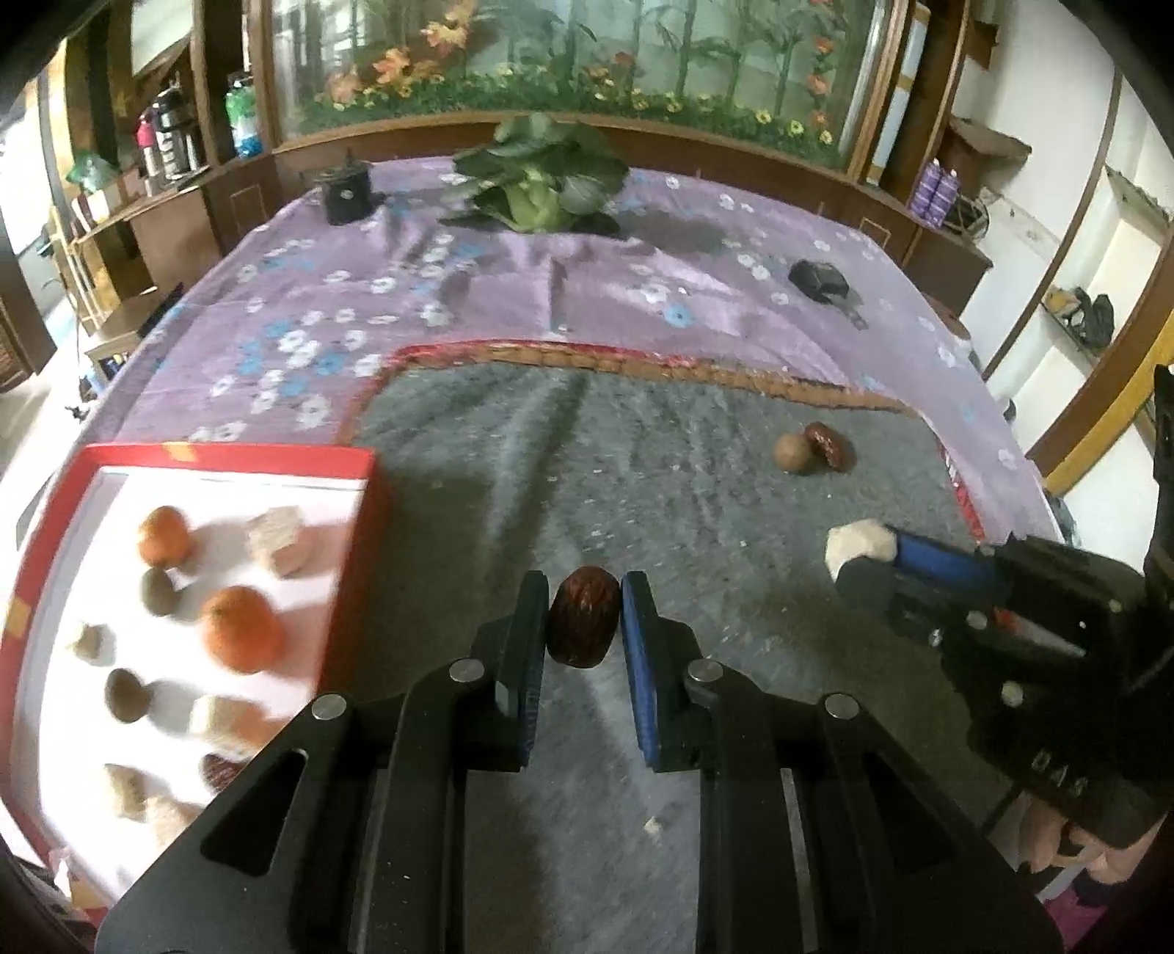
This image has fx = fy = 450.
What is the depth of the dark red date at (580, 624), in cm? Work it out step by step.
Actual size ≈ 2.7 cm
Edge pixels: (567, 666), (600, 567)
Apparent size = √((600 - 567)² + (666 - 567)²) = 104 px
Distance from the camera = focal length · actual size / apparent size = 450 · 2.7 / 104 = 11.7 cm
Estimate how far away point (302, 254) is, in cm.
34.9
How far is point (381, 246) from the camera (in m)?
0.354
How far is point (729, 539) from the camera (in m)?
0.205
